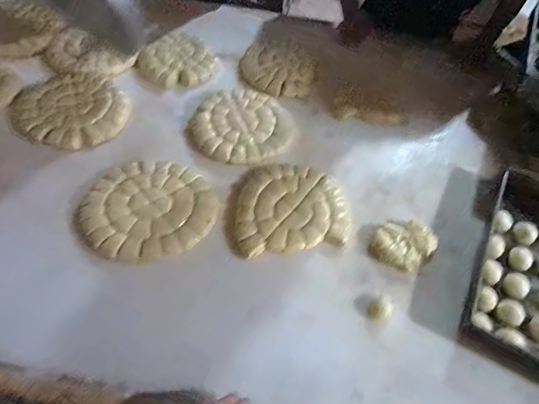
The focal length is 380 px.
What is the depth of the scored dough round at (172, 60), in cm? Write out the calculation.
Edges: (134, 66), (219, 66)
Physical size ~ 24.4 cm
Apparent size = 219 - 134 = 85 px
Depth = focal length * physical size / apparent size = 380 * 24.4 / 85 = 109.1 cm
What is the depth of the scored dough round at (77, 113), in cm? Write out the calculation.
Edges: (8, 111), (131, 111)
Physical size ~ 31.3 cm
Apparent size = 131 - 8 = 123 px
Depth = focal length * physical size / apparent size = 380 * 31.3 / 123 = 96.7 cm
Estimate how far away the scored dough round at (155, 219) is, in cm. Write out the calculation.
Edges: (73, 214), (219, 214)
Physical size ~ 31.2 cm
Apparent size = 219 - 73 = 146 px
Depth = focal length * physical size / apparent size = 380 * 31.2 / 146 = 81.2 cm
